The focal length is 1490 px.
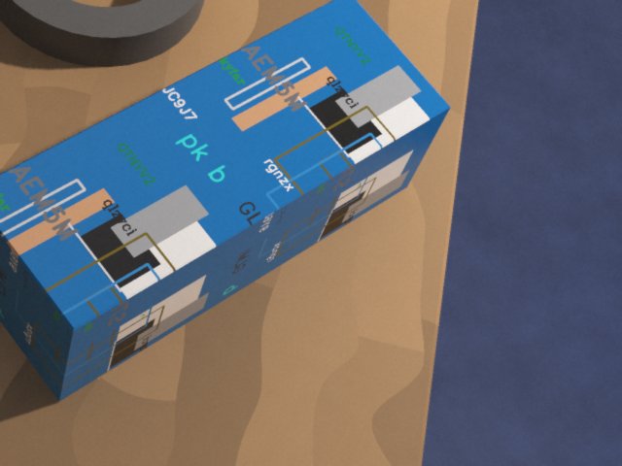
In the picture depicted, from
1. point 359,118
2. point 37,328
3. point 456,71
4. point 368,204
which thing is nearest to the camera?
point 37,328

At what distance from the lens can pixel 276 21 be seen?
0.75 metres

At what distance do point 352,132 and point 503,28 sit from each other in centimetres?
142.2

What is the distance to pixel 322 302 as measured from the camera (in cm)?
68.2

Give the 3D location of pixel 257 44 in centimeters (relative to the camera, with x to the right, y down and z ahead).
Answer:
(-2.4, -8.3, 65.4)

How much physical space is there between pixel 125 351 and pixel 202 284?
0.04 meters

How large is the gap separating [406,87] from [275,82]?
0.195ft

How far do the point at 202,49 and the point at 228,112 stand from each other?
0.365 feet

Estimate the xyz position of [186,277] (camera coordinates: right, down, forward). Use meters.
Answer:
(-0.051, 0.018, 0.607)

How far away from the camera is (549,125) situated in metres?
1.96

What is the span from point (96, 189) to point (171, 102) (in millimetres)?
55

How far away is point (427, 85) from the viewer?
663 mm

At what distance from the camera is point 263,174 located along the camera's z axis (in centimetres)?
62.2

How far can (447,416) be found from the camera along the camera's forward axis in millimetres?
1721

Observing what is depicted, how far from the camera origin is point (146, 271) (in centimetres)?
58.8

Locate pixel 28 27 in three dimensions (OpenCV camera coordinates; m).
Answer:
(-0.133, -0.097, 0.703)

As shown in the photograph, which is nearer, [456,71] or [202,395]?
[202,395]

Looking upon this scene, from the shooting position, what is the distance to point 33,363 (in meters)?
0.63

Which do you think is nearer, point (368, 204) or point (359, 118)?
point (359, 118)

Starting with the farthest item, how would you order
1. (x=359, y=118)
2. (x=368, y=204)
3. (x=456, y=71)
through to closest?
(x=456, y=71)
(x=368, y=204)
(x=359, y=118)

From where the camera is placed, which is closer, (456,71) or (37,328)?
(37,328)

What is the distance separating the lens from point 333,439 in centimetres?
65.0

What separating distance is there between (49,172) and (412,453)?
0.20 meters
